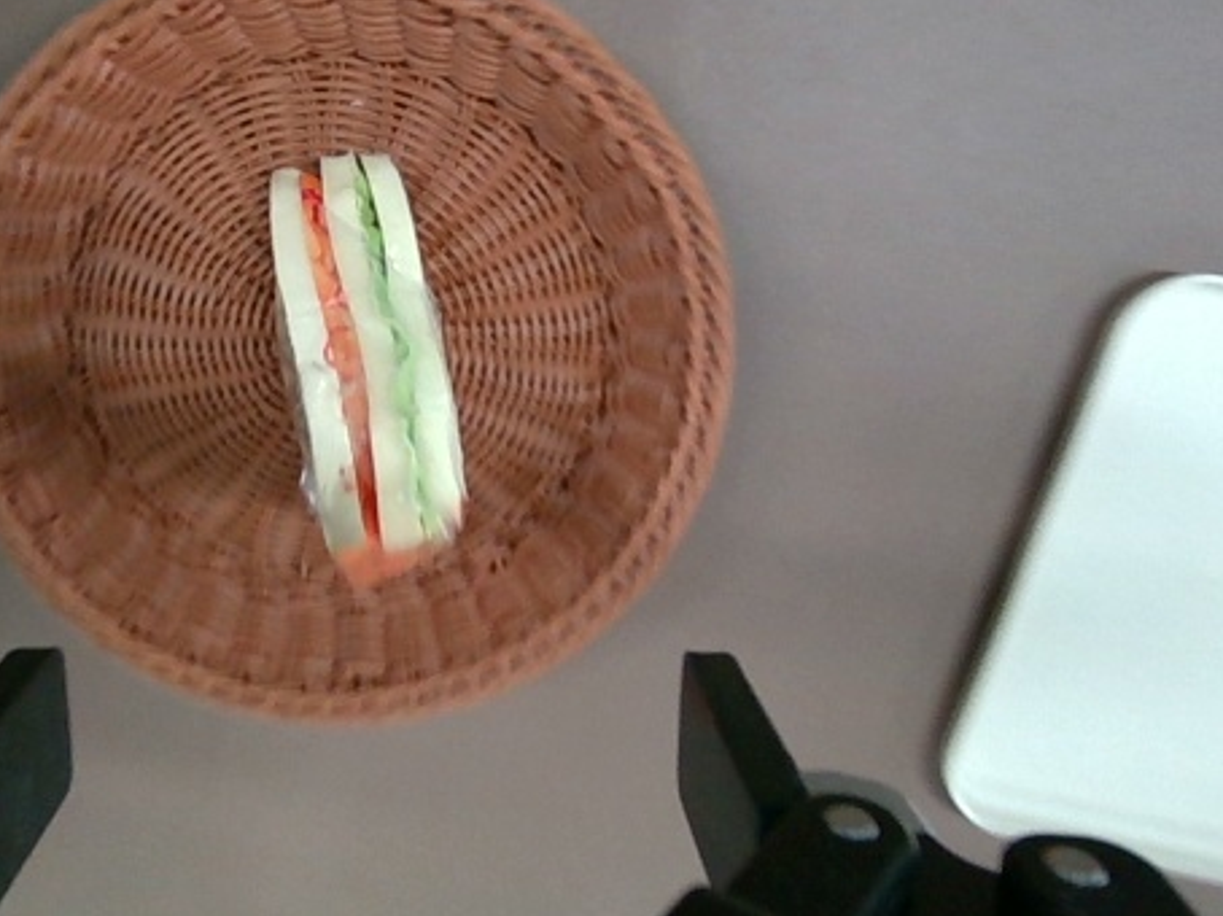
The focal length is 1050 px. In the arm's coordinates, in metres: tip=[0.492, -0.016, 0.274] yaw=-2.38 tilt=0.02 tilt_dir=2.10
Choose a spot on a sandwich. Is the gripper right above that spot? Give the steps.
Sandwich: pixel (365, 362)
Going straight down, the gripper lands at: (422, 389)
Offset right in the image ~ -0.019 m
Offset up in the image ~ 0.009 m
Image right, in the arm's axes = (cos(yaw), sin(yaw)) = (cos(-2.38), sin(-2.38)) = (-0.724, -0.690)
Image up, in the arm's axes = (-sin(yaw), cos(yaw)) = (0.690, -0.724)
Move = offset right * image right + offset up * image up = -0.019 * (-0.724, -0.690) + 0.009 * (0.690, -0.724) = (0.020, 0.007) m
Goal = tip + move = (0.492, -0.016) + (0.020, 0.007) = (0.512, -0.009) m
Distance to move = sqrt(0.020**2 + 0.007**2) = 0.021 m
Lined up (within 0.02 m)? 0.021 >= 0.02, so no
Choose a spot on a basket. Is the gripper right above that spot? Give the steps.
Basket: pixel (130, 373)
Going straight down, the gripper lands at: (422, 389)
Offset right in the image ~ -0.121 m
Offset up in the image ~ -0.011 m
Image right, in the arm's axes = (cos(yaw), sin(yaw)) = (cos(-2.38), sin(-2.38)) = (-0.724, -0.690)
Image up, in the arm's axes = (-sin(yaw), cos(yaw)) = (0.690, -0.724)
Move = offset right * image right + offset up * image up = -0.121 * (-0.724, -0.690) + (-0.011) * (0.690, -0.724) = (0.080, 0.091) m
Goal = tip + move = (0.492, -0.016) + (0.080, 0.091) = (0.572, 0.075) m
Distance to move = sqrt(0.080**2 + 0.091**2) = 0.121 m
Lined up (within 0.02 m)? 0.121 >= 0.02, so no
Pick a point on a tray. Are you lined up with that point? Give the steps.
Tray: pixel (1167, 591)
Going straight down, the gripper lands at: (422, 389)
Offset right in the image ~ 0.323 m
Offset up in the image ~ -0.117 m
Image right, in the arm's axes = (cos(yaw), sin(yaw)) = (cos(-2.38), sin(-2.38)) = (-0.724, -0.690)
Image up, in the arm's axes = (-sin(yaw), cos(yaw)) = (0.690, -0.724)
Move = offset right * image right + offset up * image up = 0.323 * (-0.724, -0.690) + (-0.117) * (0.690, -0.724) = (-0.315, -0.138) m
Goal = tip + move = (0.492, -0.016) + (-0.315, -0.138) = (0.177, -0.154) m
Distance to move = sqrt((-0.315)**2 + (-0.138)**2) = 0.344 m
Lined up (within 0.02 m)? 0.344 >= 0.02, so no
